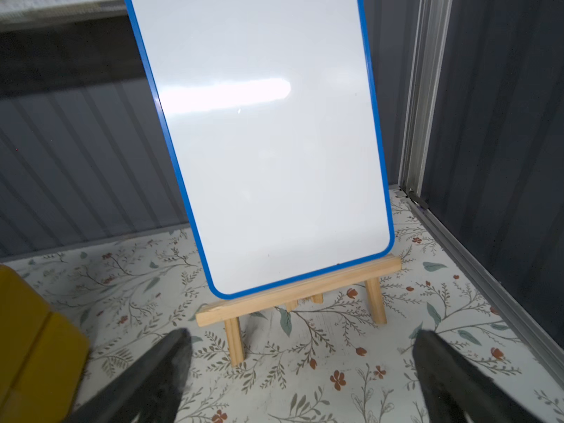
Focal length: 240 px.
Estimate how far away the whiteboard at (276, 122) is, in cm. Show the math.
Real size ≈ 20.8 cm
Opposite edges: (169, 152), (374, 95)
Size in the image = √((374 - 169)² + (152 - 95)²) = 213 px
Distance = focal length · real size / size in the image = 240 · 20.8 / 213 = 23.4 cm
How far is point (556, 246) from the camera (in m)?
0.276
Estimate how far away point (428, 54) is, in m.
0.417
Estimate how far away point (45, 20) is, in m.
0.273
